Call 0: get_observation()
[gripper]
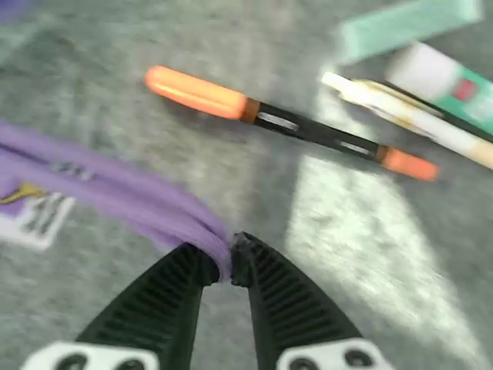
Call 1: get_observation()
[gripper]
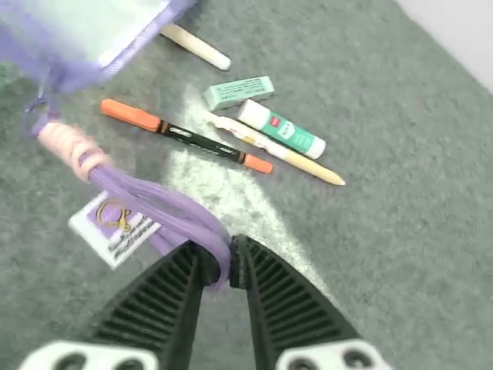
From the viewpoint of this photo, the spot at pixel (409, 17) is 456 millimeters away.
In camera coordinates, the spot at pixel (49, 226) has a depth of 223 millimeters.
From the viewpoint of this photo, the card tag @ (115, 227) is 240 millimeters away.
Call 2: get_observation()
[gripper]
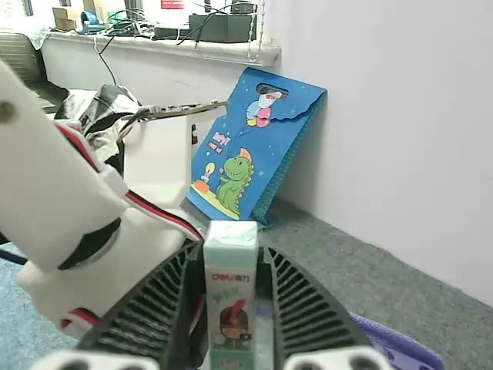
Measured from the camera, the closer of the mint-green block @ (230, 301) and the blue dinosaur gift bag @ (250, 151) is the mint-green block.
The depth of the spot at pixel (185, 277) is 106 millimeters.
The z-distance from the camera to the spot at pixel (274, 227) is 562 millimeters.
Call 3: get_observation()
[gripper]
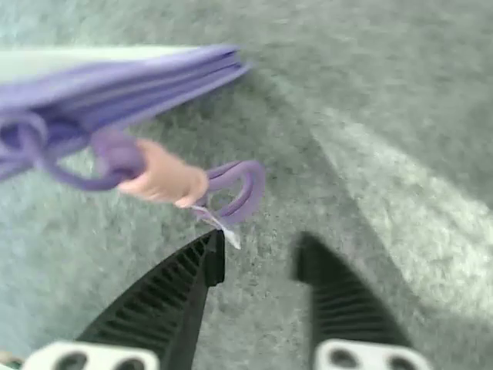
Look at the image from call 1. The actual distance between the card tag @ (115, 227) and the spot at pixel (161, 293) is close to 162 millimeters.
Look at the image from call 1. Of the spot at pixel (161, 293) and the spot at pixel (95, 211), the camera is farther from the spot at pixel (95, 211).
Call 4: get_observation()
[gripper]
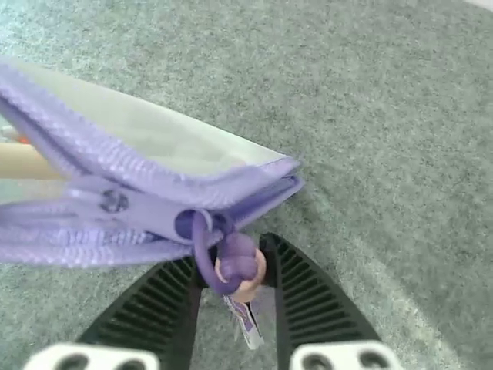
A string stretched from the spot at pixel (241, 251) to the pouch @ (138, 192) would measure 37 millimeters.
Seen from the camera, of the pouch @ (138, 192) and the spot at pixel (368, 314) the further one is the spot at pixel (368, 314).
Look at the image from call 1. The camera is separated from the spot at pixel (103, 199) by 241 millimeters.
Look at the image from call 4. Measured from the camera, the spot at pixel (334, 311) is 90 millimeters away.
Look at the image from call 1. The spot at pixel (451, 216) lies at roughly 394 millimeters from the camera.
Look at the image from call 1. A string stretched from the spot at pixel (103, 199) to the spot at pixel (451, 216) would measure 362 millimeters.
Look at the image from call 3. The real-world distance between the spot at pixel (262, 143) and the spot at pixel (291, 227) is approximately 62 millimeters.
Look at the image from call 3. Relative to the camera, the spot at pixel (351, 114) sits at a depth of 234 millimeters.
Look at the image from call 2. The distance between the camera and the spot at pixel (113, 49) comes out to 1279 millimeters.
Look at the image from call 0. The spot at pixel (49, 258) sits 163 millimeters from the camera.
